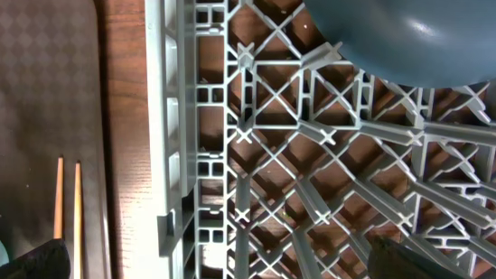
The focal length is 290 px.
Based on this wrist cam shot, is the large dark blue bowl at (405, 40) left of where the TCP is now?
no

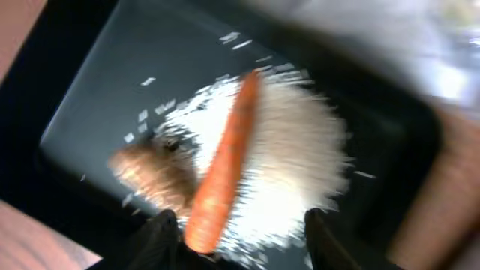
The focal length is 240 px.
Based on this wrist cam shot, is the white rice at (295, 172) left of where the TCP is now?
no

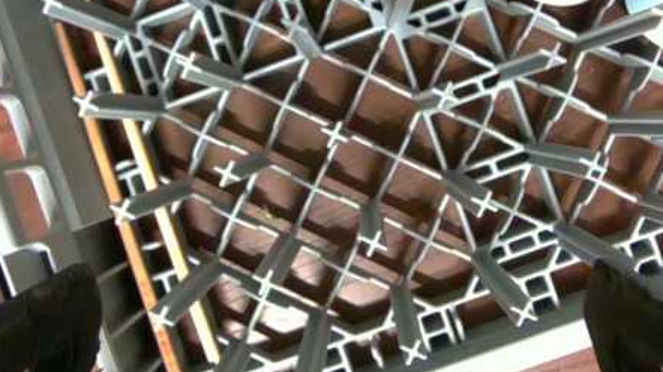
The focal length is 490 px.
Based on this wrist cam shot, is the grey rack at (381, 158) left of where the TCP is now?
no

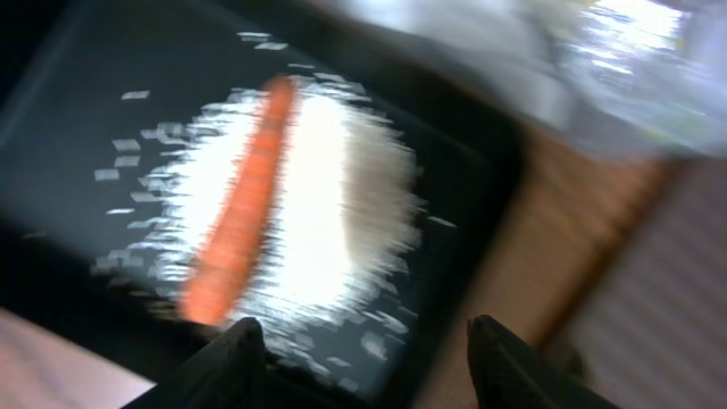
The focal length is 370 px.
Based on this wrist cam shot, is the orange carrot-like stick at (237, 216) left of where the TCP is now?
yes

